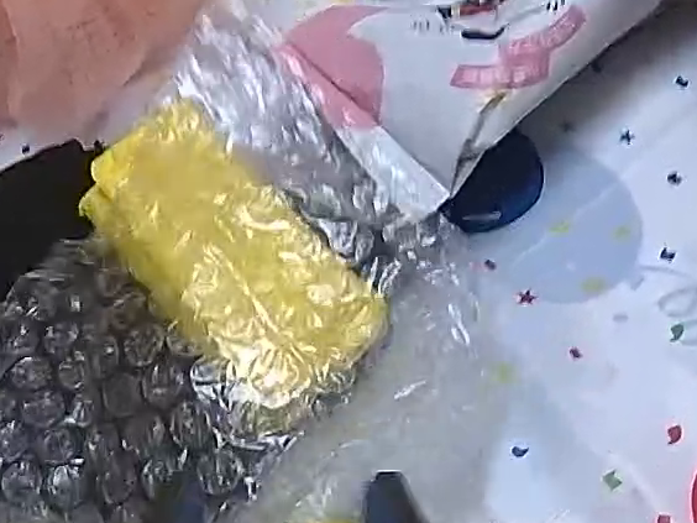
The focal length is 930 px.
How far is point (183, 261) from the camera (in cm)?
21.8
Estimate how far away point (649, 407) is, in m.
0.195
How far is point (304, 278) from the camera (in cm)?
21.1
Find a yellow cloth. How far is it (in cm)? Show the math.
Pixel: (213, 240)
Opposite edges: (168, 317), (288, 202)
Span in pixels = sqrt((288 - 168)^2 + (317 - 202)^2) = 166 px
Physical span: about 3.9 cm
Depth = focal length * physical span / span in pixels = 930 * 3.9 / 166 = 21.8 cm
